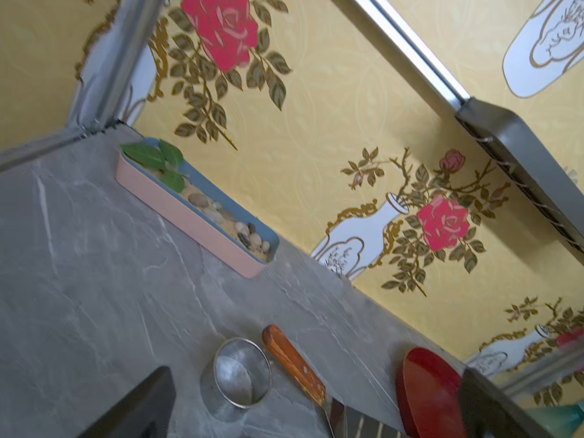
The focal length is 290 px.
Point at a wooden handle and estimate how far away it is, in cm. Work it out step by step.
Position in the image: (275, 341)
Endpoints: (265, 328), (324, 402)
Size in pixels = sqrt((324 - 265)**2 + (402 - 328)**2) = 95 px
Physical size ~ 11.9 cm
Distance = focal length * physical size / size in pixels = 290 * 11.9 / 95 = 36.3 cm
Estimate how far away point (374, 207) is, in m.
0.618
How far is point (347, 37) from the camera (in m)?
0.476
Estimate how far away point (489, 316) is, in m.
0.755
